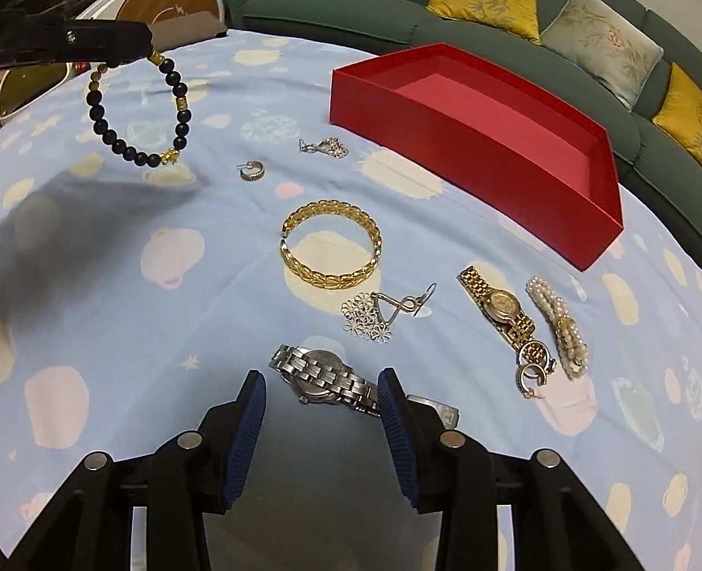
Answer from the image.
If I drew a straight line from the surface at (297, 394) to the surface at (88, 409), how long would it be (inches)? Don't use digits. Four inches
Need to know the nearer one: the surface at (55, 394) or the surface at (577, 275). The surface at (55, 394)
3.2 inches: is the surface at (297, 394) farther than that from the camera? Yes
